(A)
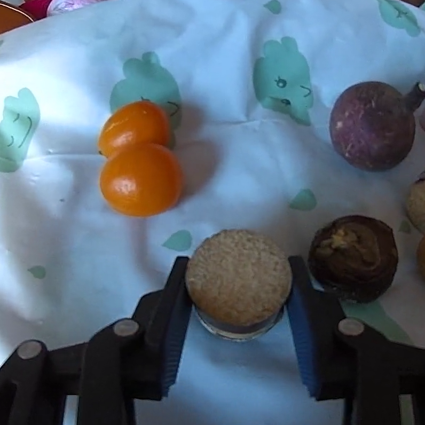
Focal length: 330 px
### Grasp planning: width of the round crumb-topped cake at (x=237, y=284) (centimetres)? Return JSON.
{"result_cm": 3.3}

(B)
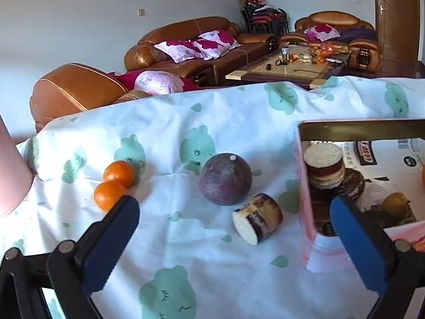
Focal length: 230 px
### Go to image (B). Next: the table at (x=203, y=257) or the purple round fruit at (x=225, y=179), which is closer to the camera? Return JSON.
{"result": "table"}

